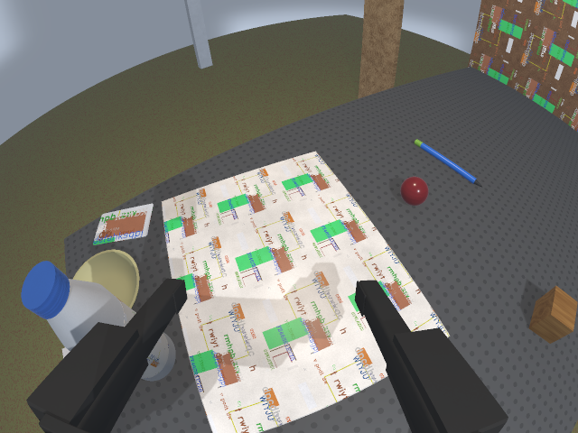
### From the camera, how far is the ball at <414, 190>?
Around 0.286 metres.

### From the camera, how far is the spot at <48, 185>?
Around 1.663 metres.

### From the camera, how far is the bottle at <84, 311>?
Around 0.122 metres.

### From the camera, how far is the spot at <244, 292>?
Around 0.224 metres.

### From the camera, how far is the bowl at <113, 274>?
Around 0.265 metres.

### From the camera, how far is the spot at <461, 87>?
Around 0.541 metres.

